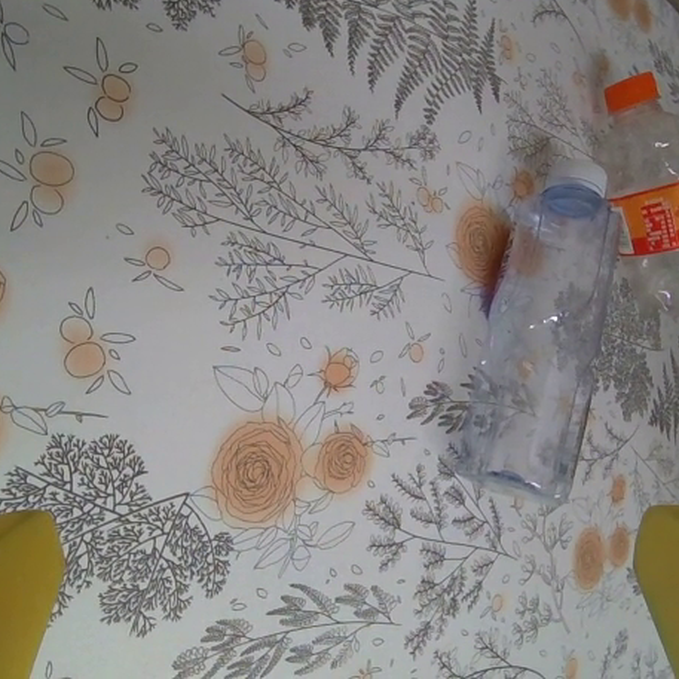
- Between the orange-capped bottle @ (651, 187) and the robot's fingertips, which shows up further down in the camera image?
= the robot's fingertips
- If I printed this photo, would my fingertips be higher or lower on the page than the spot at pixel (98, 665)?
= higher
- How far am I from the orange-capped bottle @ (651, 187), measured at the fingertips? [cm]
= 35.7
